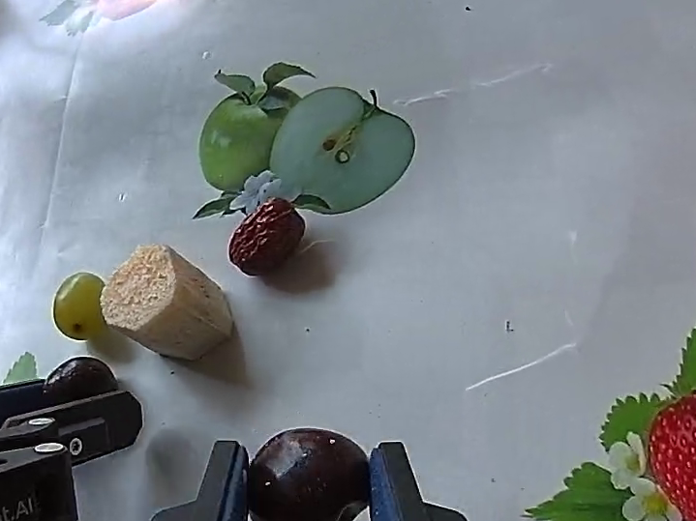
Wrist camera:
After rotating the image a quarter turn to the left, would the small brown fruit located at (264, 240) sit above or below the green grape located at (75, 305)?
above
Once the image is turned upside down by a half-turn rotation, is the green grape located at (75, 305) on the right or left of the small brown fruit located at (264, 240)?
right
